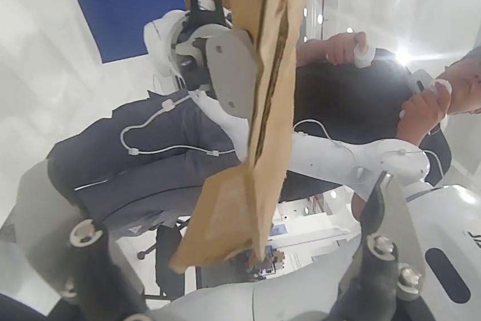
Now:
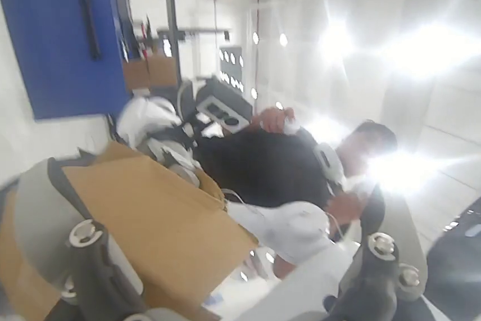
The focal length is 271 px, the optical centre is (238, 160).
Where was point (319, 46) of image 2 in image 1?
out of view
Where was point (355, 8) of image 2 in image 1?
out of view
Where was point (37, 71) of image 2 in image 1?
[96, 5]
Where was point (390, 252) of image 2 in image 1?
on the gripper
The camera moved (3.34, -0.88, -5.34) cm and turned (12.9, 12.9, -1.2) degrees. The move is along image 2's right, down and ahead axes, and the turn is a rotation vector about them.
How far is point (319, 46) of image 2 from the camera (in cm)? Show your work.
Same point in image 1: out of view, so can't triangulate
Depth ≈ 593.6 cm
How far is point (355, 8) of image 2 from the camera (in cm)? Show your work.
Same point in image 1: out of view, so can't triangulate
Depth ≈ 512.6 cm
